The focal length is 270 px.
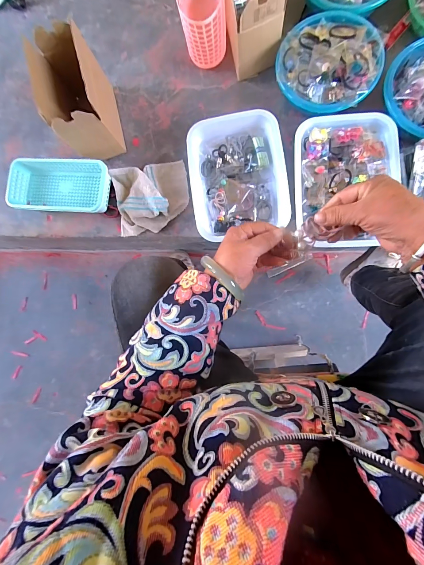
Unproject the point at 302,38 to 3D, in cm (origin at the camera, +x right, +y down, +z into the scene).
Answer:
(20.2, -54.5, 59.4)

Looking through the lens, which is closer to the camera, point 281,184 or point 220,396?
point 220,396

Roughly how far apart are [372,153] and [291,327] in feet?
1.615

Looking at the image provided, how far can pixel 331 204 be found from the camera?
1.057 ft

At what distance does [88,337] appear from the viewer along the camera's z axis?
35.01 inches

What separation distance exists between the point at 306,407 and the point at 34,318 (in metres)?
0.963

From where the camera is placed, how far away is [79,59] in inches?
21.14

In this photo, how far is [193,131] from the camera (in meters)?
0.616

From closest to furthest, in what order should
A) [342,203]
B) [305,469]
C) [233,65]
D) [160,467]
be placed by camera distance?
[305,469], [160,467], [342,203], [233,65]

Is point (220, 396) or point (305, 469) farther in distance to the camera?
point (220, 396)

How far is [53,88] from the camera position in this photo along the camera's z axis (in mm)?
605

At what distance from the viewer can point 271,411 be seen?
9.49 inches

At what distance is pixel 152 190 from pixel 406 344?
23.00 inches

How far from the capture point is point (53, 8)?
76.8 cm

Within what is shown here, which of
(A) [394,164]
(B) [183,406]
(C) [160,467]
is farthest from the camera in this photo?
(A) [394,164]

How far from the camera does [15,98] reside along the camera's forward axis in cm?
74.4

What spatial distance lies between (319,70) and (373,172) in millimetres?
248

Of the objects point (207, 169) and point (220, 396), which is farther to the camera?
point (207, 169)

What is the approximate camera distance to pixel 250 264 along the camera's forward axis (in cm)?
32.8

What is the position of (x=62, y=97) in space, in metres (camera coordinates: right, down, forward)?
(-0.354, -0.438, 0.630)

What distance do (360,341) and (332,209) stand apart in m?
0.625

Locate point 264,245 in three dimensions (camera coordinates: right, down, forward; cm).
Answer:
(6.5, -4.7, 33.2)

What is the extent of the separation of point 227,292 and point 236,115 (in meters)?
0.492
